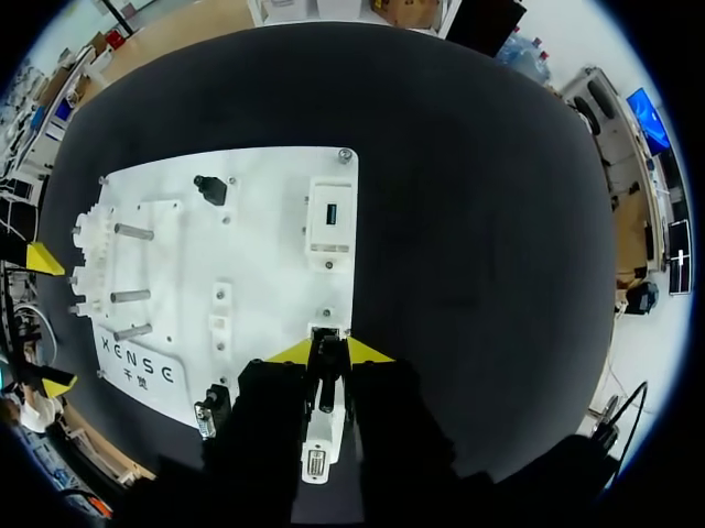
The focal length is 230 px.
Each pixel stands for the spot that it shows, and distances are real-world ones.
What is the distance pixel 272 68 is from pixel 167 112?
0.417 ft

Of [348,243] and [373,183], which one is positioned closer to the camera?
[348,243]

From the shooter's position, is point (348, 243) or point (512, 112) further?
point (512, 112)

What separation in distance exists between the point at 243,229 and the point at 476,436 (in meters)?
0.28

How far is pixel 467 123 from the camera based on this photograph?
0.17m

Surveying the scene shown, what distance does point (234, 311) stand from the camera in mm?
152

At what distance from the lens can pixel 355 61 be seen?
0.570 ft

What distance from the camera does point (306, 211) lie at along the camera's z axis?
0.16 m

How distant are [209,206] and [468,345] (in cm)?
23.1

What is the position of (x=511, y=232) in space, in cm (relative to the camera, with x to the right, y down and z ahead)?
(15.0, -2.2, 16.3)

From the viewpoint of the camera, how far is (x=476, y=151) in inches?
6.59

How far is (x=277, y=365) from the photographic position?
0.07 metres

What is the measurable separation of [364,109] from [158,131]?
21.8 centimetres

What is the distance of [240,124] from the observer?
16.7cm

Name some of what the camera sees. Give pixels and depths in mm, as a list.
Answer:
- small black knob (210, 187): 122 mm
- blue port (332, 220): 136 mm
- white board (266, 253): 155 mm
- small black Ethernet plug (327, 361): 96 mm
- black-and-blue connector (210, 413): 110 mm

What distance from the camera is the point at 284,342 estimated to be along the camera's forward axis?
0.15 metres

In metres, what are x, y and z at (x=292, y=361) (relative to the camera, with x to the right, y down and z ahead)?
(-0.018, 0.039, 0.080)
